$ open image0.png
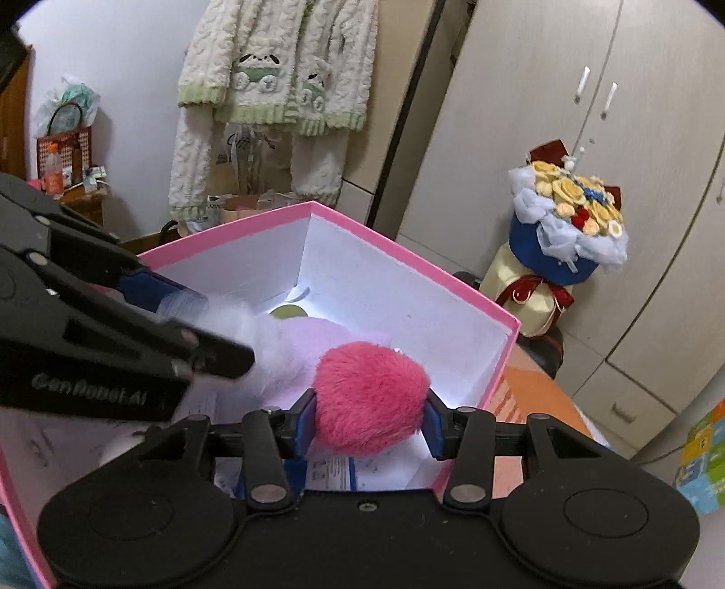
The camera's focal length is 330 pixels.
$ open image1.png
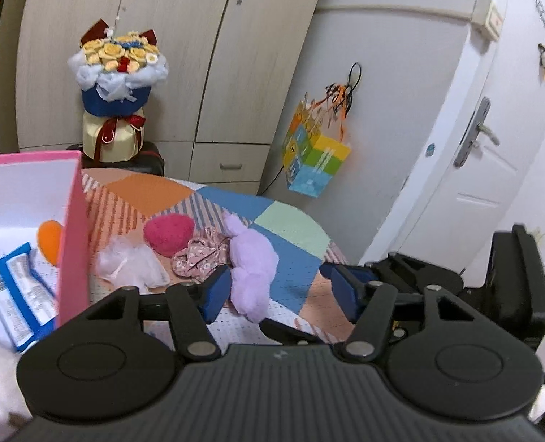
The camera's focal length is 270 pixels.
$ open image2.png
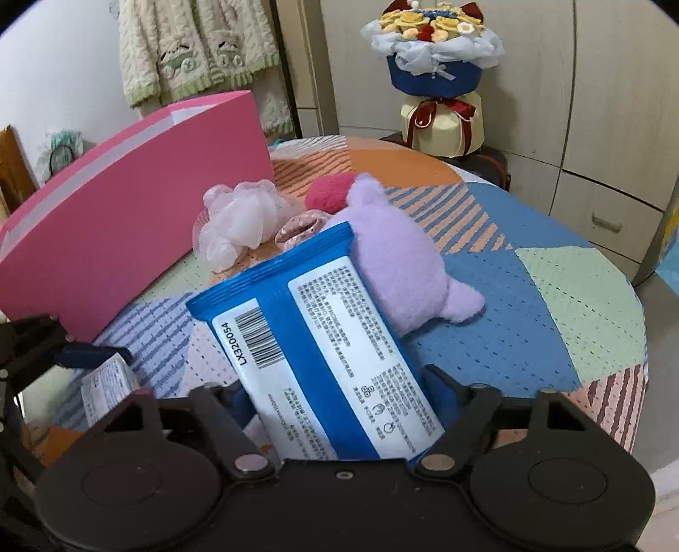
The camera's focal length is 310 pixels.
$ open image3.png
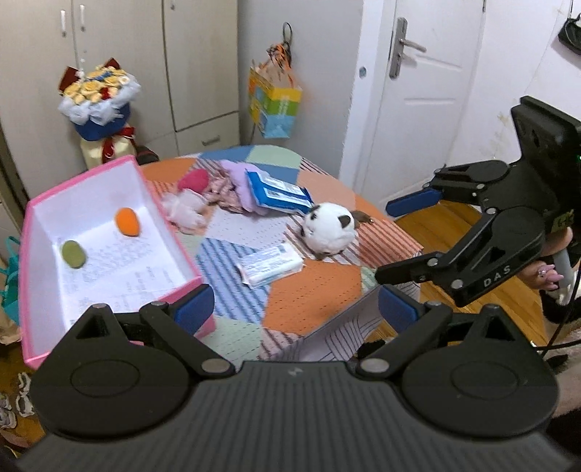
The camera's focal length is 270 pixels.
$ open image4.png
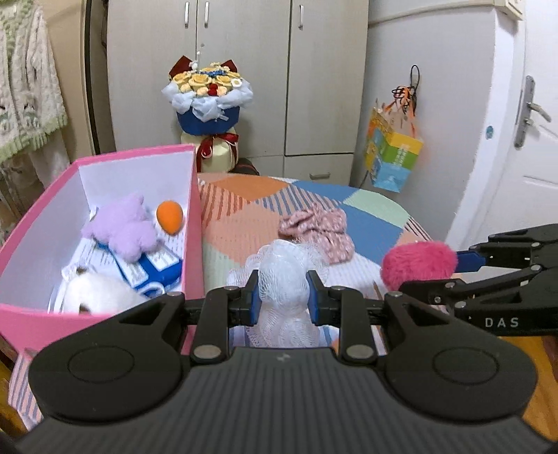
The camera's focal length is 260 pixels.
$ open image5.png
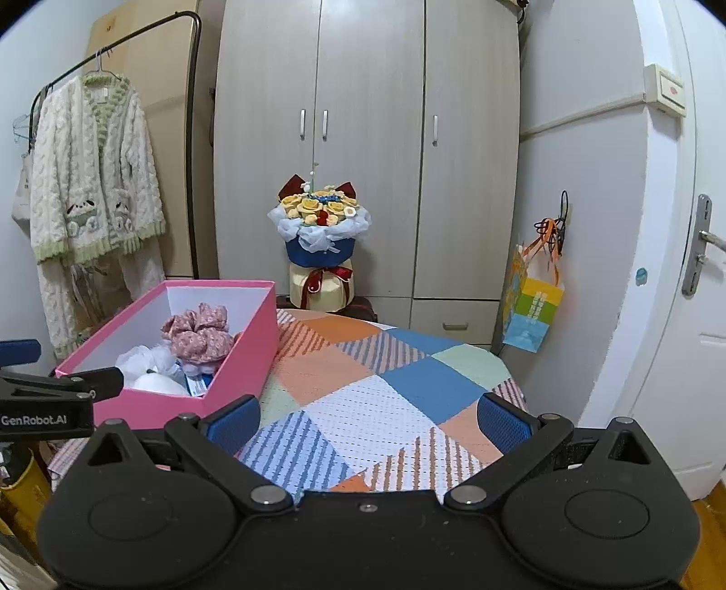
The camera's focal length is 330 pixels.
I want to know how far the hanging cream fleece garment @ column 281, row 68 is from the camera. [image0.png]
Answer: 65.8 cm
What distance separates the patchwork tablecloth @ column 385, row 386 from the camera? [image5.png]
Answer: 46.4 cm
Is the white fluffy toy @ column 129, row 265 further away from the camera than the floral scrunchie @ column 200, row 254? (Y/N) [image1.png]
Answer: N
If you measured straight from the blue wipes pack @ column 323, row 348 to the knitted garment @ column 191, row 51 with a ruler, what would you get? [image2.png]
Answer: 110.1 cm
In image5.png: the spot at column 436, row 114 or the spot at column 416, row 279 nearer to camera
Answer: The spot at column 436, row 114
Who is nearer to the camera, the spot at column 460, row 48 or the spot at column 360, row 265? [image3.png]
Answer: The spot at column 360, row 265
